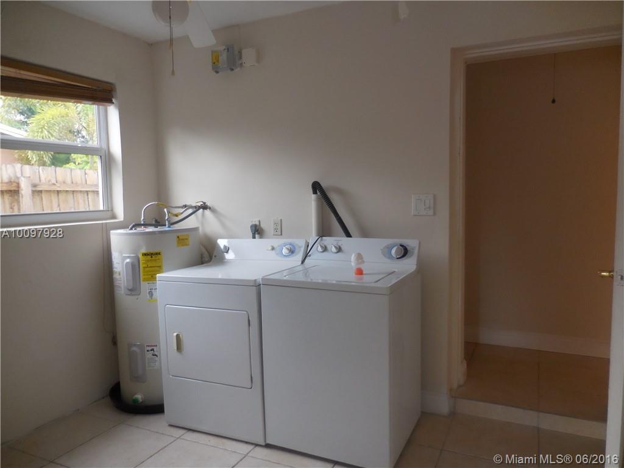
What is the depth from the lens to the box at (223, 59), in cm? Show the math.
Edge pixels: (210, 59), (240, 59)
Real size parallel to the image plane ≈ 20.7 cm
Size in pixels = 240 - 210 = 30 px
Focal length ≈ 450 px
Distance = focal length × real size / size in pixels = 450 × 20.7 / 30 = 310.5 cm
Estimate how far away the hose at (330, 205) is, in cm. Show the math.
Edge pixels: (312, 182), (348, 237)
Real size parallel to the image plane ≈ 42.5 cm
Size in pixels = √((348 - 312)² + (237 - 182)²) = 66 px
Distance = focal length × real size / size in pixels = 450 × 42.5 / 66 = 289.8 cm
